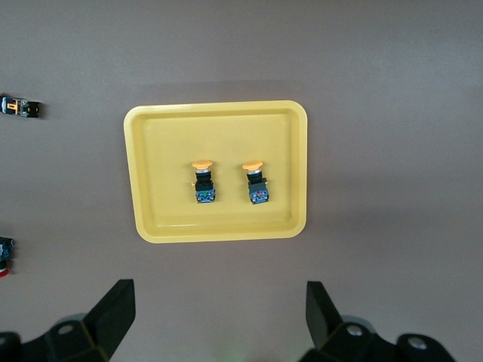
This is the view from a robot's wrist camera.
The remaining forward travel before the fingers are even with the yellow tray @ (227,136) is 41 centimetres.
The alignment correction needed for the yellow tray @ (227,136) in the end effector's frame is 2 centimetres to the left and 10 centimetres up.
